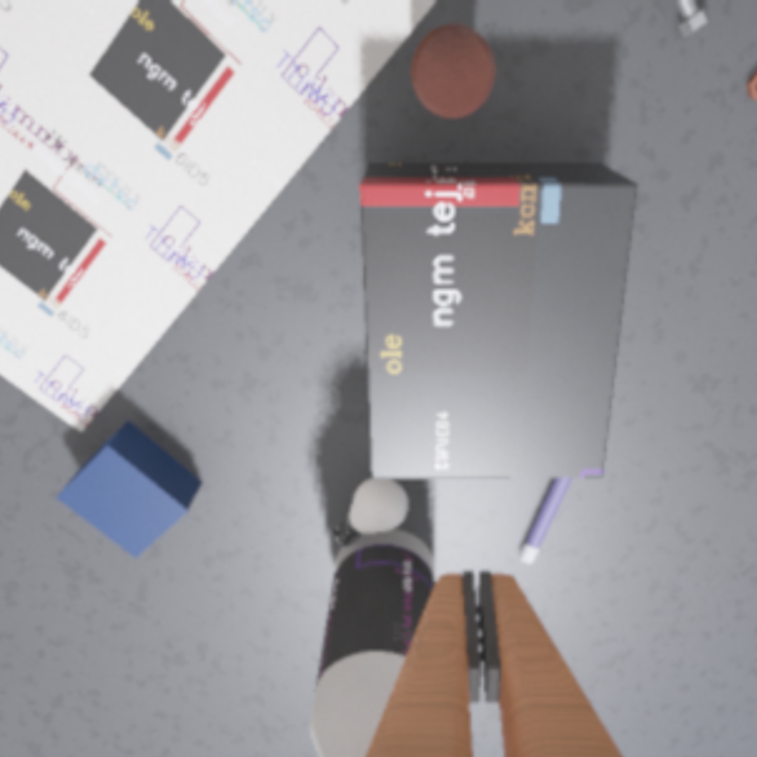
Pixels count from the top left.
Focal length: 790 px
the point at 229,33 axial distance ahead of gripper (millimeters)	208
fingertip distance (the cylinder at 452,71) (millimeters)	154
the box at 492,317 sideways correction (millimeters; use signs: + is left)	-13
